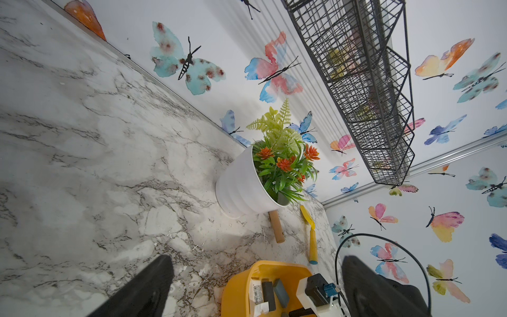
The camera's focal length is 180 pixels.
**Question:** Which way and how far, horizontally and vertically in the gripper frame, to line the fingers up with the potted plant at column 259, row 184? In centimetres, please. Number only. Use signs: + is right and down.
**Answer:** 0.6, 7.0

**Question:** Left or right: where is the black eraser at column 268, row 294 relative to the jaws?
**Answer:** right

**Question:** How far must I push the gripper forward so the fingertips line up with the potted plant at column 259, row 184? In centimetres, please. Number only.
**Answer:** 17.6

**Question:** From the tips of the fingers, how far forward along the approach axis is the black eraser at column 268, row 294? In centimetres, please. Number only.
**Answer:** 13.2

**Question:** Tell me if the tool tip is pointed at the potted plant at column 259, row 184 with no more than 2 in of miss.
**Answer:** no

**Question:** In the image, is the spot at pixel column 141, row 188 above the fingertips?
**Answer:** yes

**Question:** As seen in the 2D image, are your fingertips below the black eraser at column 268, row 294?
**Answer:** no

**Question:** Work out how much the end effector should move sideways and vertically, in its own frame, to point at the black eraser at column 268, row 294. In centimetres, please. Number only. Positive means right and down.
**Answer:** 2.3, 27.4

